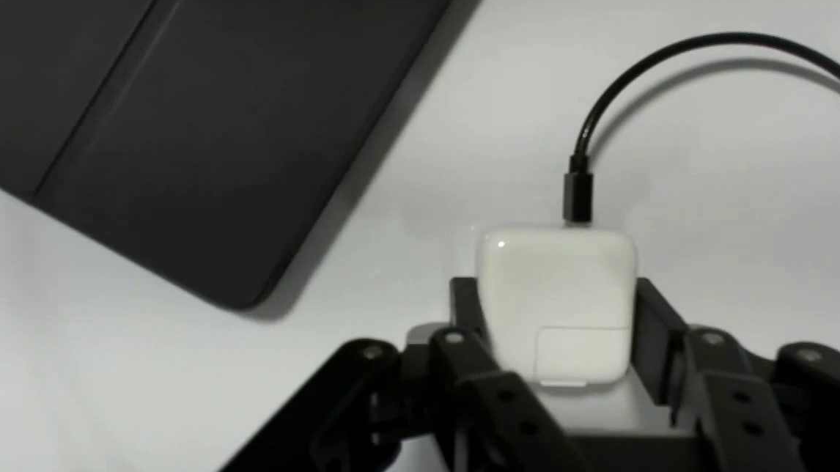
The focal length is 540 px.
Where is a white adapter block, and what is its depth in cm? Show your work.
Pixel: (552, 278)
Endpoints: (557, 228), (557, 386)
Size in the image = 386 − 228 = 158 px
Actual size ≈ 4.5 cm
Depth = focal length × actual size / size in the image = 540 × 4.5 / 158 = 15.4 cm
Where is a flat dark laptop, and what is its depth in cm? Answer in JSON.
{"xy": [208, 133], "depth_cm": 15.4}
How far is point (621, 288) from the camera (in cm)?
14.8
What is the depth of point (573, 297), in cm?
14.7
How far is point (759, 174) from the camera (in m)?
0.19
